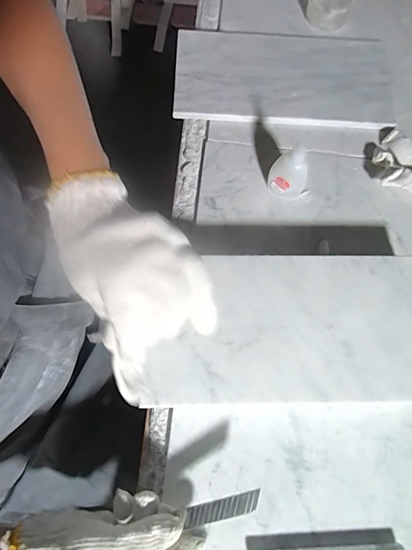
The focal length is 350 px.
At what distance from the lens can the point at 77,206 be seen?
0.860ft

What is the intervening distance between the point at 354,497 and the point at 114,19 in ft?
5.74

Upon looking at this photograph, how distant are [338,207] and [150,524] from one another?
408 mm

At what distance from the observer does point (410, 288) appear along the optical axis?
36.6cm

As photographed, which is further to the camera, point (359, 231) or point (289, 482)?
point (359, 231)

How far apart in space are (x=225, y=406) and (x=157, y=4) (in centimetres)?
164.2

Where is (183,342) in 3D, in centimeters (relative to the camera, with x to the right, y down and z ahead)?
(-2.2, 6.6, 33.2)

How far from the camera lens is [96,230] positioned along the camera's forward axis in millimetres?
251

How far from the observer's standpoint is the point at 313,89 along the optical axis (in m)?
0.51

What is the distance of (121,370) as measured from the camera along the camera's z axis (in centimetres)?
27.6

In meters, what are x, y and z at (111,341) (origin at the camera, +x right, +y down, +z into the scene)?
(-0.075, 0.053, 0.272)

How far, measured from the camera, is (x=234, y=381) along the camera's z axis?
322mm

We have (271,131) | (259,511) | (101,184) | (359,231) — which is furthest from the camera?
(271,131)

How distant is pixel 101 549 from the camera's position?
260 millimetres

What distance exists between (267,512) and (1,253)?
0.33 metres

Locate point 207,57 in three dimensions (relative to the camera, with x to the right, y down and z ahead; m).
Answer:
(0.002, -0.309, 0.522)

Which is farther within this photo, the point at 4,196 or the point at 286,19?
the point at 286,19

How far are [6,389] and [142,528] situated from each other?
0.554 ft

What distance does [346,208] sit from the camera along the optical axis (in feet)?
1.49

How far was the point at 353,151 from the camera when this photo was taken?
48.8 centimetres

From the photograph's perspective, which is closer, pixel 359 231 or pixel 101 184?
pixel 101 184

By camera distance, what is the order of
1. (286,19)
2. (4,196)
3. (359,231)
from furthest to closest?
(286,19), (359,231), (4,196)
